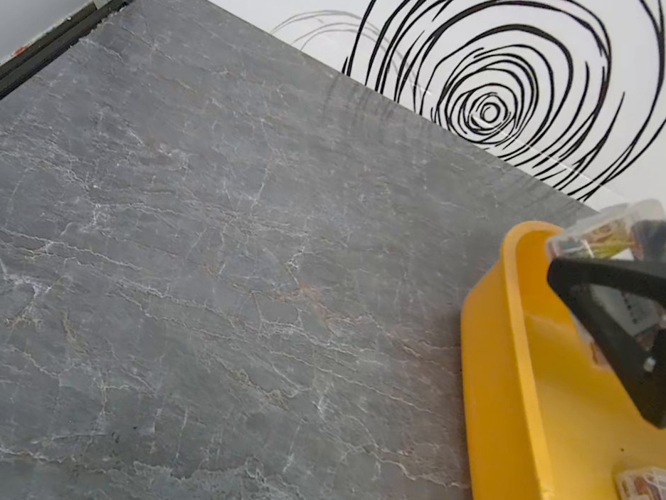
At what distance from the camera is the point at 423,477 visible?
29.6 cm

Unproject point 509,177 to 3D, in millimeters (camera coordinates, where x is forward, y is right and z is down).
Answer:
(554, 171, -66)

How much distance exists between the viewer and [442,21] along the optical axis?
0.547m

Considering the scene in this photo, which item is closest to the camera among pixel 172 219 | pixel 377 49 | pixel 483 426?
pixel 483 426

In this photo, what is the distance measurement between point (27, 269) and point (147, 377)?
0.096 m

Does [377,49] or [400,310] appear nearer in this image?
[400,310]

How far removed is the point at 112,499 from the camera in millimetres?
206

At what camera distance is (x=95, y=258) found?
27.8 cm

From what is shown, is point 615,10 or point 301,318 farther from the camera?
point 615,10

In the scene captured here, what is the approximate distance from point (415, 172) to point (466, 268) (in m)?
0.104

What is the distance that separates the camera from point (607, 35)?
53.6cm

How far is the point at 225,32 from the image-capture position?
500 mm

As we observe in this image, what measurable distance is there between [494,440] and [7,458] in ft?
0.845

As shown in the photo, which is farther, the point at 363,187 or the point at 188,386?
the point at 363,187

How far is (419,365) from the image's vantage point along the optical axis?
13.69 inches

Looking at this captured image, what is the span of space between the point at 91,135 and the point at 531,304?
0.355 m

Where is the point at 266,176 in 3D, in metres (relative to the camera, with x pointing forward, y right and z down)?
(0.395, -0.057, -0.055)

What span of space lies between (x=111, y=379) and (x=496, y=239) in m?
0.360

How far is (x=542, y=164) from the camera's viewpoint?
613mm

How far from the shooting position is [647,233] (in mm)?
272

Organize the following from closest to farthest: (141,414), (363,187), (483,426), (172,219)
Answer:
(141,414)
(483,426)
(172,219)
(363,187)

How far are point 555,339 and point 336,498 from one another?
22.9 centimetres

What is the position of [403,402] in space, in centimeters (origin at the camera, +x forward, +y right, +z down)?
(32.2, 4.3, 9.3)
